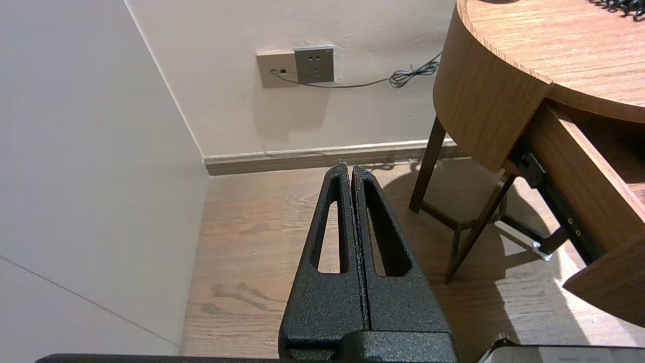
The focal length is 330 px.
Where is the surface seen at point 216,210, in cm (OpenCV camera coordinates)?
(-30.7, 7.2, 93.3)

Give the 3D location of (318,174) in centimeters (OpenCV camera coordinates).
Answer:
(-1.6, -3.4, 100.9)

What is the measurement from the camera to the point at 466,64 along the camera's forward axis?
0.429 meters

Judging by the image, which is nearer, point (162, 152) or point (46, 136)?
point (46, 136)

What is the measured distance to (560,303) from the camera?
75.5cm

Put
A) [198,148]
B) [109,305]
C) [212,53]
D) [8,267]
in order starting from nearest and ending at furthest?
[8,267] < [109,305] < [212,53] < [198,148]

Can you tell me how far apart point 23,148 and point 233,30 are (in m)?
0.436

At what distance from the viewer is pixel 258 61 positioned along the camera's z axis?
28.45 inches

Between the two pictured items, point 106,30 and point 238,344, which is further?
point 238,344

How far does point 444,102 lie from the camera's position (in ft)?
1.651

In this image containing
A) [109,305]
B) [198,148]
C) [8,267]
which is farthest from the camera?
[198,148]

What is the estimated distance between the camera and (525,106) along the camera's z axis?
0.381 meters

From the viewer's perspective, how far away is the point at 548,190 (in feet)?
1.301

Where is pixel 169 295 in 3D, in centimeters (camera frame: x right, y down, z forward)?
(-32.9, 23.3, 69.2)

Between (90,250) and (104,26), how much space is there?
361mm

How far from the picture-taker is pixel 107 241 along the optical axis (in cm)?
50.3

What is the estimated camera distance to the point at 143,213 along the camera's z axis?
2.022 feet

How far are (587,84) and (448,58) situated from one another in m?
0.174

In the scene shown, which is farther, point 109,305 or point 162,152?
point 162,152

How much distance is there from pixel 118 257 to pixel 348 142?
639mm

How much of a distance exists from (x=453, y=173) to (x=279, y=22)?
2.188 ft

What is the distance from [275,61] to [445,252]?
24.81 inches

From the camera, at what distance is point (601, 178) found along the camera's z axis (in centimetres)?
32.6
